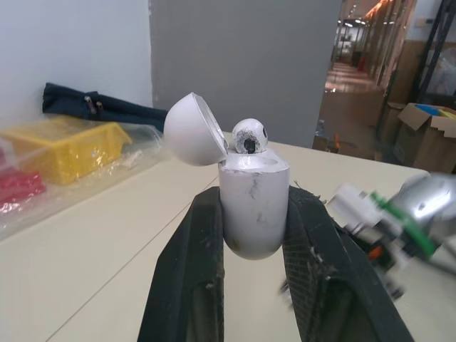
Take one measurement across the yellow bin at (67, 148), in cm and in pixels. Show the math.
Physical size ≈ 19.1 cm
Endpoints: (18, 161), (126, 133)
Size in the image = √((126 - 18)² + (161 - 133)²) = 112 px
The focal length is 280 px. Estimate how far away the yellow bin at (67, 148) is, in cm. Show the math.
Depth = focal length × physical size / size in the image = 280 × 19.1 / 112 = 47.8 cm
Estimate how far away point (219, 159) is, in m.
0.082
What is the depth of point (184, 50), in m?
0.817
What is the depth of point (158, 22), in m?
0.807
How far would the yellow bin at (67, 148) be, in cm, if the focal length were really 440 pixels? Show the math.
Depth = focal length × physical size / size in the image = 440 × 19.1 / 112 = 75.0 cm
